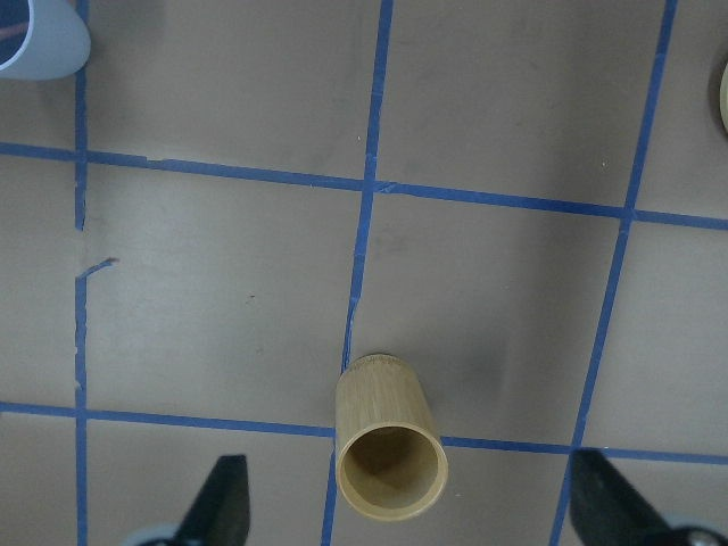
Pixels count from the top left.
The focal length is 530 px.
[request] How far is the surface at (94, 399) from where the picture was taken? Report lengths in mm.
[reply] Estimated at 495 millimeters.
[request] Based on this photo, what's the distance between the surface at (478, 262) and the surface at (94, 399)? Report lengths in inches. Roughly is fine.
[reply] ~15 inches
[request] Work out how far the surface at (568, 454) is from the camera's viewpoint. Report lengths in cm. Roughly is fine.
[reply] Roughly 53 centimeters.
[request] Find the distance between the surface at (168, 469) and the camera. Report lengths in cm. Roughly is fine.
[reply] Around 51 centimeters.
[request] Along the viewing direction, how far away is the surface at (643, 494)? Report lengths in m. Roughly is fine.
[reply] I'd estimate 0.54 meters.
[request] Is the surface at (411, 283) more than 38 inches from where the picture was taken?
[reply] No
